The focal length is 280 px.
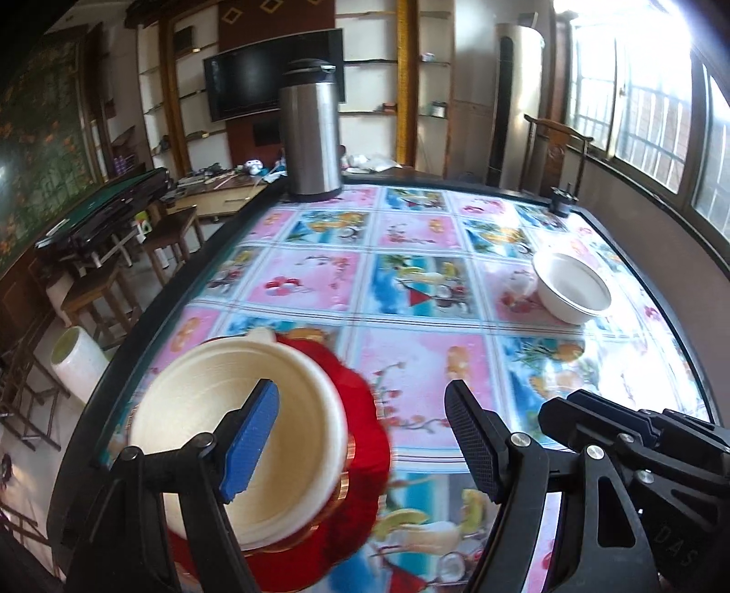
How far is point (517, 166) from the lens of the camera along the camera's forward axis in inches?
60.96

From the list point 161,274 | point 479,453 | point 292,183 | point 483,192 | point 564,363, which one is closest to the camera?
point 479,453

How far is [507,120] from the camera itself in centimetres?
144.6

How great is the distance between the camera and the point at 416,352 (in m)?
0.267

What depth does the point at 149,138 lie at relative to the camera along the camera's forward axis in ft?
6.045

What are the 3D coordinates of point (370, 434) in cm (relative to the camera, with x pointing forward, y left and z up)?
(16.6, -0.5, -7.9)

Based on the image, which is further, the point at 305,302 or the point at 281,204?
the point at 281,204

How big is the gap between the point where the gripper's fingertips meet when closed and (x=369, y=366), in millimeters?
129

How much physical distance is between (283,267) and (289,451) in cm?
26.8

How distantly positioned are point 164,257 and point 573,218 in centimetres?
235.7

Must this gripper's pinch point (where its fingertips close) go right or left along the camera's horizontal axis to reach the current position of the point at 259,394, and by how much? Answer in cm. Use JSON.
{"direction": "left", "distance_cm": 3.9}

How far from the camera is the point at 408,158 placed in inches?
82.09

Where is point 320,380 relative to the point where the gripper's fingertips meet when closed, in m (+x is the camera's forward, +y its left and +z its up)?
(0.041, 0.026, -0.010)

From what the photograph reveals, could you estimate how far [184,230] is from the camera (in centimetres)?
121.4

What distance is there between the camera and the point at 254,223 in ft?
1.574

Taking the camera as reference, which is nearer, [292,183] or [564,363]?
[564,363]

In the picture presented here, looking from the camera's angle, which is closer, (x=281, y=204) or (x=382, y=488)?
(x=382, y=488)

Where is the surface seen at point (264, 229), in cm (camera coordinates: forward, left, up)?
(45.8, 17.1, 14.0)

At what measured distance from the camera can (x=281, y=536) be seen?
104 millimetres

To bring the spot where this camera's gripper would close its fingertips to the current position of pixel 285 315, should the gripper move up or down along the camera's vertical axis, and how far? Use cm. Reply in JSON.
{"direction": "up", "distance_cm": 2.7}

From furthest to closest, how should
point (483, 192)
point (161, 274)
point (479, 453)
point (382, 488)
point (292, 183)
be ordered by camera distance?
point (161, 274) → point (483, 192) → point (292, 183) → point (382, 488) → point (479, 453)

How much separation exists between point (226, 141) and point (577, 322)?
9.454ft

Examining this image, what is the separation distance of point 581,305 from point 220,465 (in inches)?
16.71

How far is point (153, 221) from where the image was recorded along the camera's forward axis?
6.149ft

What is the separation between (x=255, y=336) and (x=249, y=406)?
0.375ft

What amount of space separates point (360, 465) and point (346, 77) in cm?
248.3

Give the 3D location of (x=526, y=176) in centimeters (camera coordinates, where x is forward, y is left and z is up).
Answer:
(141.5, -103.5, 83.5)
